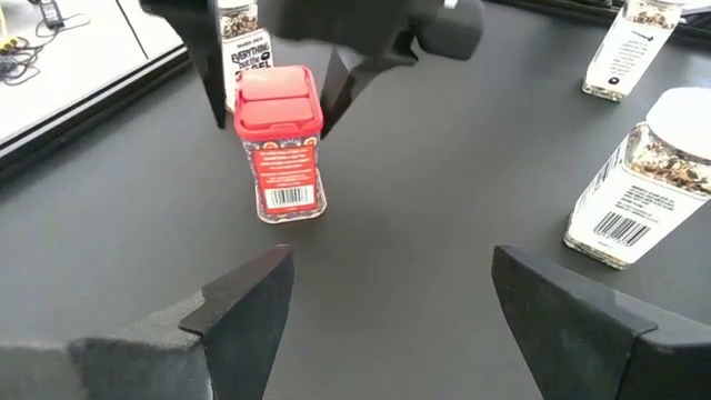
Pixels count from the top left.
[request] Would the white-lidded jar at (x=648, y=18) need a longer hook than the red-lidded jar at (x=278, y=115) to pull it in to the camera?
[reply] Yes.
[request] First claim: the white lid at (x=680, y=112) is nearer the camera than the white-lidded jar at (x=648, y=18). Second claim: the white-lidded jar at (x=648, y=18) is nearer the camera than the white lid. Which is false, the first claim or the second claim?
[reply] The second claim.
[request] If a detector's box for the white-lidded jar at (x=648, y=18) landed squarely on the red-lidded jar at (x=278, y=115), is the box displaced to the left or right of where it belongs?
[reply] Left.
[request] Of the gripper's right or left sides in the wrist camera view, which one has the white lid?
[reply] Right.
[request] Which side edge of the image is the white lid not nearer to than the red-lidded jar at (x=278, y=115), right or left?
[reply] Left.
